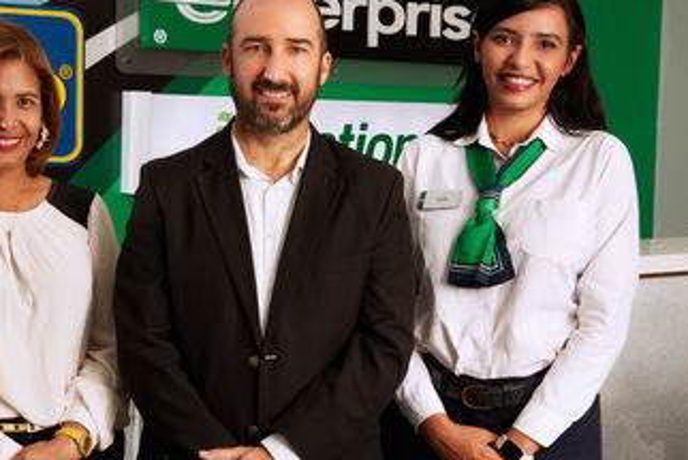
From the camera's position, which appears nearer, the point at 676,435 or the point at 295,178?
the point at 295,178

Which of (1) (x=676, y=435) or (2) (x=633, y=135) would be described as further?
(2) (x=633, y=135)

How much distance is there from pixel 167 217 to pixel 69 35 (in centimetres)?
329

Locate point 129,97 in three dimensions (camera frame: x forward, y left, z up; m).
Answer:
(5.26, 0.95, 0.59)

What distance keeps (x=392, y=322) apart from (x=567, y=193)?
0.45 metres

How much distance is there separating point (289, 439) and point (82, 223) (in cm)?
55

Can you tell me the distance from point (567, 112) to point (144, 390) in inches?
38.9

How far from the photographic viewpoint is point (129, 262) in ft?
6.56

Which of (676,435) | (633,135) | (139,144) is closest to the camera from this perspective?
(676,435)

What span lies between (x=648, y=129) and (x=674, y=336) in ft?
16.1

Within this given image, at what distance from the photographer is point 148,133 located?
5324 millimetres

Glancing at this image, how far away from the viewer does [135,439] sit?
4.61m

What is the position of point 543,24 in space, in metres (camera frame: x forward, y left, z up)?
(2.23, -0.36, 0.37)

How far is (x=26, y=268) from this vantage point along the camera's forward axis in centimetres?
201

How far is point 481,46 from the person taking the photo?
7.55 feet

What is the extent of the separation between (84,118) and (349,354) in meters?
3.46

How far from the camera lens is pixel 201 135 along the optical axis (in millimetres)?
5568

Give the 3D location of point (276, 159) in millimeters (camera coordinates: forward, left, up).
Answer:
(2064, 116, 121)

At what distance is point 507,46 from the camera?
88.8 inches

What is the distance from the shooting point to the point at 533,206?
222 centimetres

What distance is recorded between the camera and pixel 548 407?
215 centimetres

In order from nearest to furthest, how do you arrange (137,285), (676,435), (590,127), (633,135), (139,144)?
1. (137,285)
2. (590,127)
3. (676,435)
4. (139,144)
5. (633,135)

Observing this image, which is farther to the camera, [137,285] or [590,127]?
[590,127]
